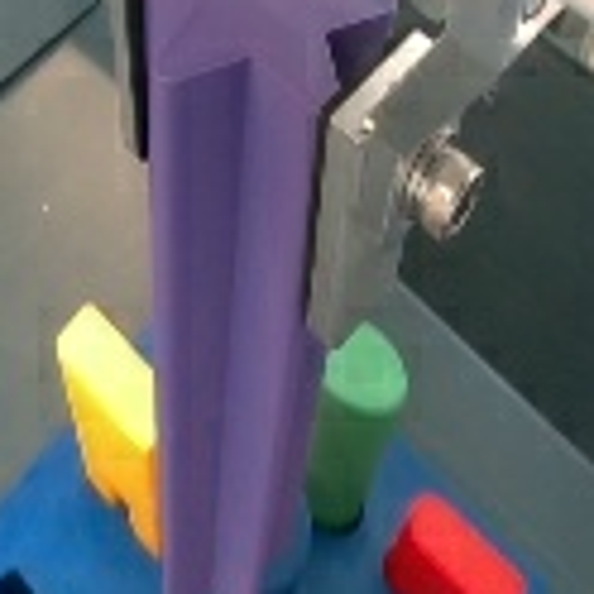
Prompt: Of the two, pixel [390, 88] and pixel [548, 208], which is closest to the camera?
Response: pixel [390, 88]

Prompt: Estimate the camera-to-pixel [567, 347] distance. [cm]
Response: 44.8

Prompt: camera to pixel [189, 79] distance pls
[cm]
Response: 11.7

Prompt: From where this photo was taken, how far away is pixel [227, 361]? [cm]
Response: 15.8

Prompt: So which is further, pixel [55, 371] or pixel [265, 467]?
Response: pixel [55, 371]

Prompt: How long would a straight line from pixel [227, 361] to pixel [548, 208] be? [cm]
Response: 30.9

